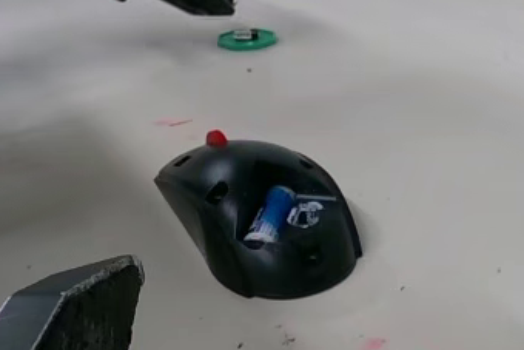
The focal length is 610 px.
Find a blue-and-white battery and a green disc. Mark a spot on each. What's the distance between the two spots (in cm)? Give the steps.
Blue-and-white battery: at (265, 228), depth ≈ 21.8 cm
Green disc: at (251, 39), depth ≈ 46.4 cm
Gap in the image plane ≈ 15.0 cm
Depth gap = 46.4 - 21.8 = 24.6 cm
Straight-line distance = √(gap in the image plane² + depth gap²) = √(15.0² + 24.6²) = 28.8 cm
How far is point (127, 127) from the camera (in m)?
0.351
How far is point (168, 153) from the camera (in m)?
0.319
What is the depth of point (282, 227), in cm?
21.7
